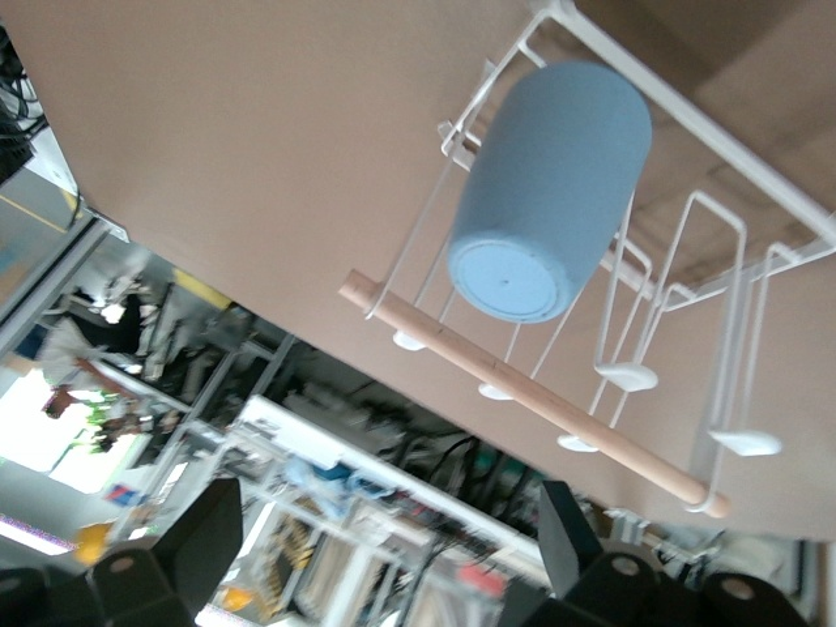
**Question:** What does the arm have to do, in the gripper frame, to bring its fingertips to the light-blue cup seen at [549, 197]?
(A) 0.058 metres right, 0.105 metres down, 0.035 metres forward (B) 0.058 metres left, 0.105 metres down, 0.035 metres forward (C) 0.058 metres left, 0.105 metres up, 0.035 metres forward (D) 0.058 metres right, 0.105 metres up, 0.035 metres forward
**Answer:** (D)

